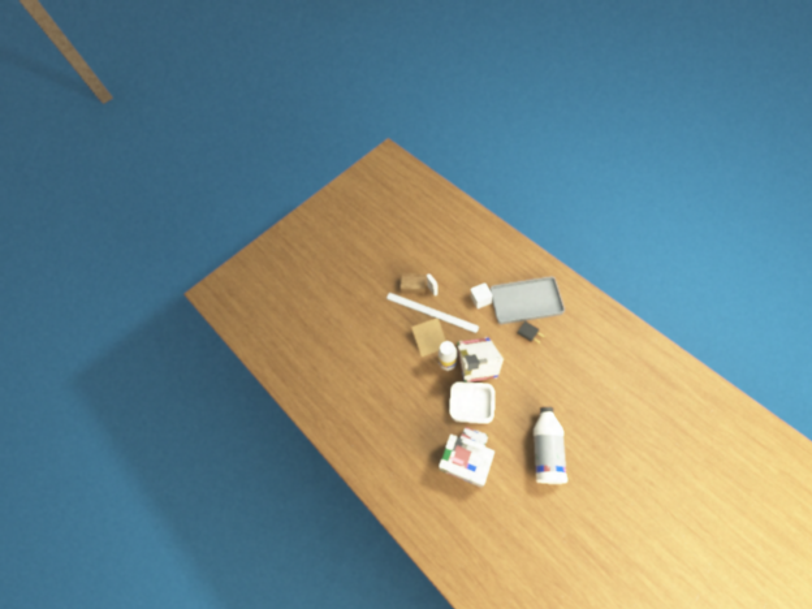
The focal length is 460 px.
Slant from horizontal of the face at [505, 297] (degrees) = 0 degrees
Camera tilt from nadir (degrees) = 27 degrees
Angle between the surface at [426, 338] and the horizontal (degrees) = 24 degrees
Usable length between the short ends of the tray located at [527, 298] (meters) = 0.166 metres
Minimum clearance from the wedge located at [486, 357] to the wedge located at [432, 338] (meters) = 0.024 metres
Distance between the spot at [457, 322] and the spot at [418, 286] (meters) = 0.138 metres
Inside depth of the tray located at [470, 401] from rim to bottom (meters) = 0.022 metres
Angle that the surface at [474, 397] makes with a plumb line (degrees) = 90 degrees
